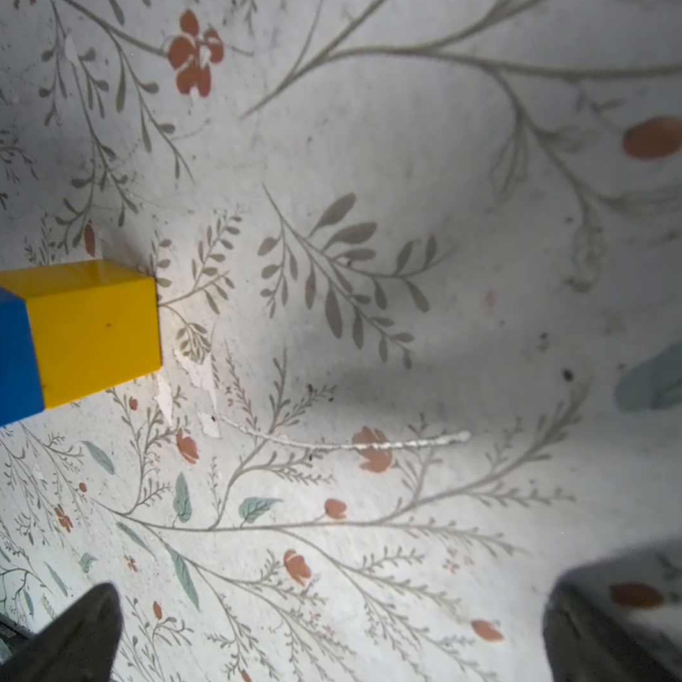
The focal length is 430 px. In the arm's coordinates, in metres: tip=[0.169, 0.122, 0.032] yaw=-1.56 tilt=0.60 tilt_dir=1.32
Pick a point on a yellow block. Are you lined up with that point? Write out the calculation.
Yellow block: pixel (93, 308)
Going straight down, the gripper lands at: (394, 536)
Gap right in the image ≈ -0.092 m
Gap up in the image ≈ 0.052 m
Image right, in the arm's axes = (cos(yaw), sin(yaw)) = (cos(-1.56), sin(-1.56)) = (0.011, -1.000)
Image up, in the arm's axes = (-sin(yaw), cos(yaw)) = (1.000, 0.011)
Move = gap right * image right + gap up * image up = -0.092 * (0.011, -1.000) + 0.052 * (1.000, 0.011) = (0.051, 0.093) m
New position = tip + move = (0.169, 0.122) + (0.051, 0.093) = (0.220, 0.215) m
Length of the move = sqrt(0.051^2 + 0.093^2) = 0.106 m
Lined up (within 0.02 m)? 0.106 >= 0.02, so no
